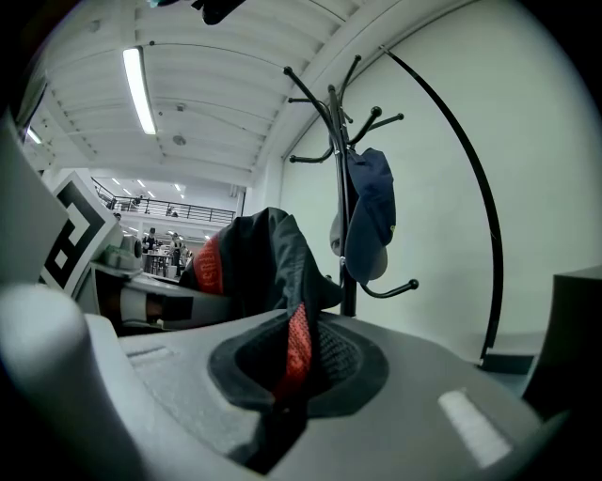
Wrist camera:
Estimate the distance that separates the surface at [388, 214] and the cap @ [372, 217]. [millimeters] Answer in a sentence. The estimated distance from the cap @ [372, 217] to the surface at [388, 214] is 26 millimeters.
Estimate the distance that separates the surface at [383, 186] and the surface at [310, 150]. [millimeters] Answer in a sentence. The estimated distance from the surface at [310, 150] to the surface at [383, 186] is 1346 millimeters.
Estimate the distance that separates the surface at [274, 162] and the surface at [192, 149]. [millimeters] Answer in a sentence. The estimated distance from the surface at [192, 149] to the surface at [274, 162] is 1619 millimeters.
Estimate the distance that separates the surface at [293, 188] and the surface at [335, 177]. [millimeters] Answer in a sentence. The estimated distance from the surface at [335, 177] to the surface at [293, 188] is 667 millimeters.
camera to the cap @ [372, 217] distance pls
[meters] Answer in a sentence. The estimated depth of the cap @ [372, 217] from the camera is 0.201 meters.
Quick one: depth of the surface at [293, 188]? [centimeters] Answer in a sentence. The distance between the lens and the surface at [293, 188] is 149.4 centimeters.
